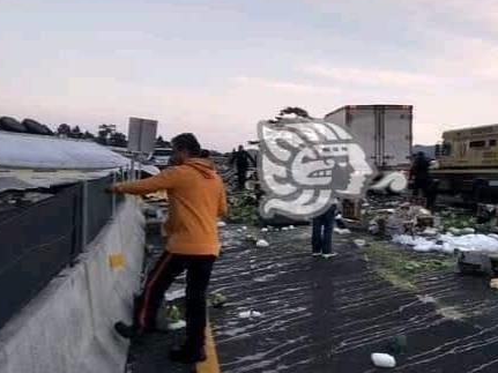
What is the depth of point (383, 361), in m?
5.602
